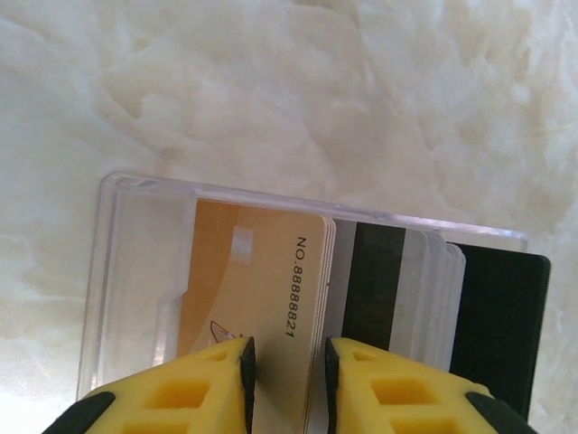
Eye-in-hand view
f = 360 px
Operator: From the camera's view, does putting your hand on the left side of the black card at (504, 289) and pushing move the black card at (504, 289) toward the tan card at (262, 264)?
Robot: No
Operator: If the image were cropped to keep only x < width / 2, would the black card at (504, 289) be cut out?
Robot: Yes
